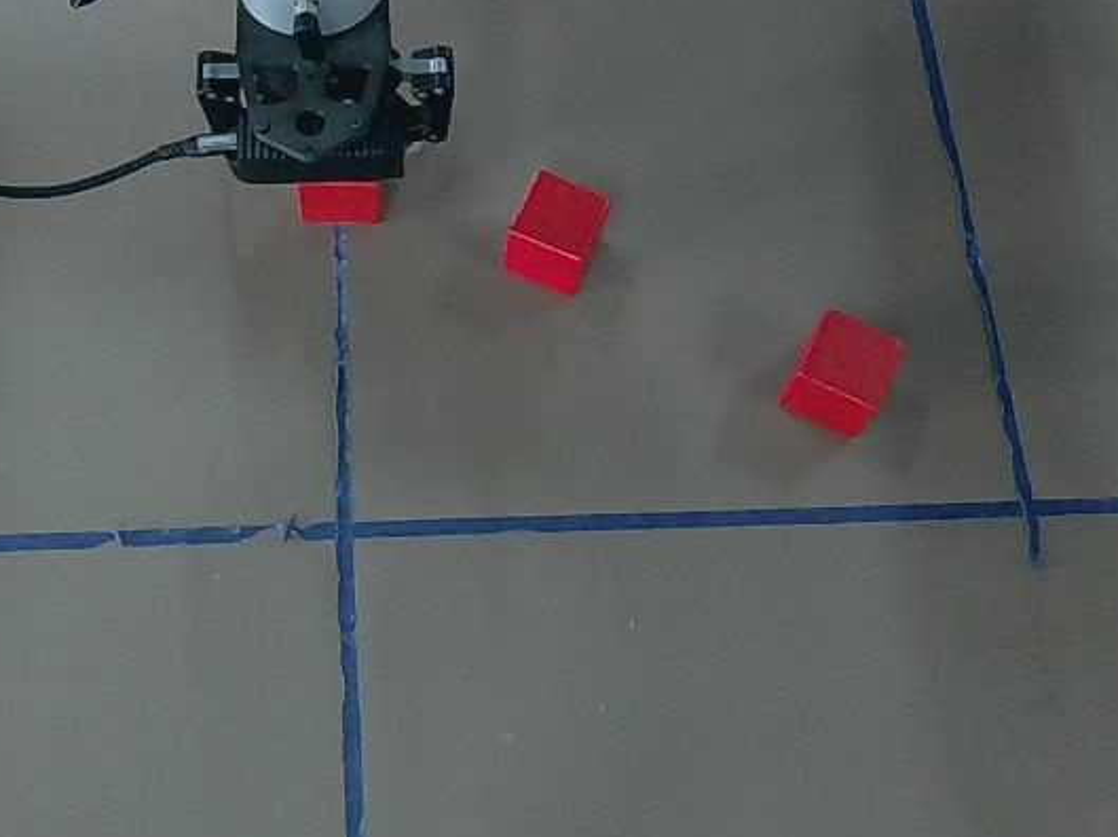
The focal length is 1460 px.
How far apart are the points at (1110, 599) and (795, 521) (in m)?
0.186
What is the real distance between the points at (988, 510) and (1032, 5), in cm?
37.9
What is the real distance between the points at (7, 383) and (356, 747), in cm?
29.7
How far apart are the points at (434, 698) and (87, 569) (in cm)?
20.6
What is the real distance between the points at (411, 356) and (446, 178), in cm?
12.8
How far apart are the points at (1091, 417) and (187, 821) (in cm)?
57.8
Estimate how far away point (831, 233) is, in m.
0.928
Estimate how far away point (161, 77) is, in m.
0.957
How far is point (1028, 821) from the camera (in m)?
0.784
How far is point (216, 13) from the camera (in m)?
0.975
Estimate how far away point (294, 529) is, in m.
0.835
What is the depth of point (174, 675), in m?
0.802
